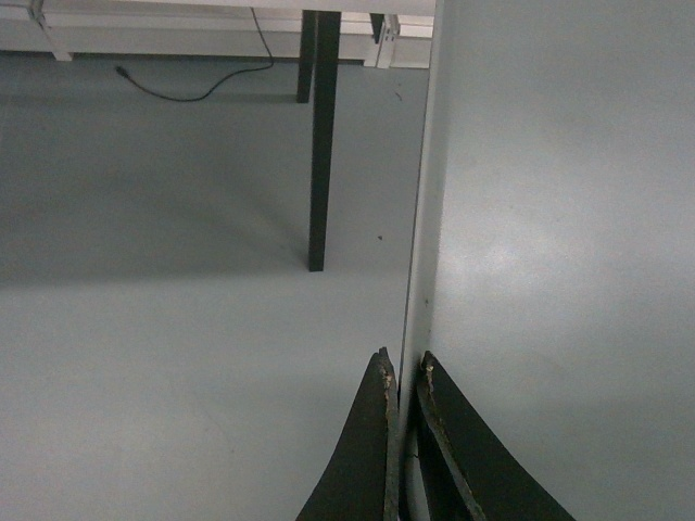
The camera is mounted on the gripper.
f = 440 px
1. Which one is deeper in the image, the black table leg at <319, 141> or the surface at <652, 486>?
the black table leg at <319, 141>
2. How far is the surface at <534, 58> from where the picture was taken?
13.1 centimeters
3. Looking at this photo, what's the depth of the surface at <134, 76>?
125.9 centimeters
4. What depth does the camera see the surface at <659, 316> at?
11.2 centimeters
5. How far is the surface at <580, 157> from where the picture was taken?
12.2 centimeters
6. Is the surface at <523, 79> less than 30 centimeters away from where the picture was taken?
yes
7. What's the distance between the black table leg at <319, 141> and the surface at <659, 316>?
74.3 centimeters
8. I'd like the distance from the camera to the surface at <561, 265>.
11.4 centimeters
